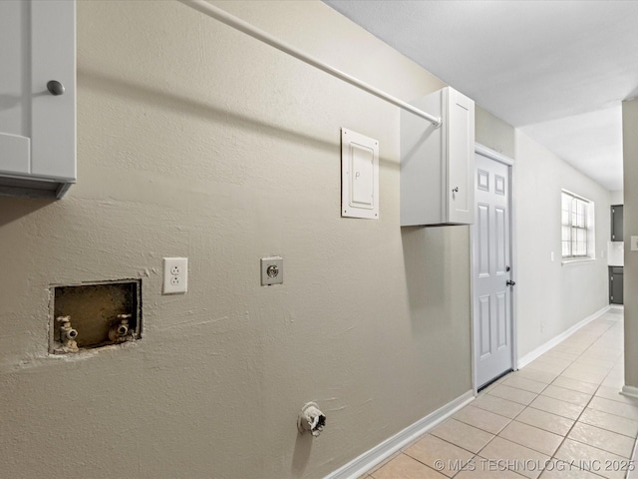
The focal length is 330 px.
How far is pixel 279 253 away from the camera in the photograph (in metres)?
1.52

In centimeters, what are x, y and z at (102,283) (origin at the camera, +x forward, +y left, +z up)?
(109, 70, -14)

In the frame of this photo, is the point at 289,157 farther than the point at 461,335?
No

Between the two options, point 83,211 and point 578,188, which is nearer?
point 83,211

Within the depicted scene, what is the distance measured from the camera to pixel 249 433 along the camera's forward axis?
4.64 ft

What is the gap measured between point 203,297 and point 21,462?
26.2 inches

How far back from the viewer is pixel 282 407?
60.2 inches

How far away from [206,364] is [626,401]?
131 inches

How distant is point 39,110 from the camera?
2.35 ft

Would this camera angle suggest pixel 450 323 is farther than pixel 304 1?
Yes

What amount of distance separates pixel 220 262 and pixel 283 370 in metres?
0.59

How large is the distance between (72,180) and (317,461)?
1618 mm

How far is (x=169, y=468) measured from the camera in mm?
1207

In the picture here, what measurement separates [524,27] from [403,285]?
1.62 metres

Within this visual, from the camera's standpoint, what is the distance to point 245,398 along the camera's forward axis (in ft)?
4.61

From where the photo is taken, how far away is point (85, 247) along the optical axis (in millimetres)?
1046

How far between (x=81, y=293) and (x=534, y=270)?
4211 mm

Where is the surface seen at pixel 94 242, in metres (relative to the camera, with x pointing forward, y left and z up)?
(1.06, 0.71, -0.01)

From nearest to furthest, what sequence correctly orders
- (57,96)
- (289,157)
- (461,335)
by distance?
(57,96) → (289,157) → (461,335)

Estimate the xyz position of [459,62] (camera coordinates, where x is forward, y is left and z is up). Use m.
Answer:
(2.25, -0.94, 1.19)

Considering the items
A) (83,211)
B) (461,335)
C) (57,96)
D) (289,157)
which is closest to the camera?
(57,96)

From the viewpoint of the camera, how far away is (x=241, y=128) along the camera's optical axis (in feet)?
4.61

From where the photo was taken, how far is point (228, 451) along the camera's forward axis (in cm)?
135
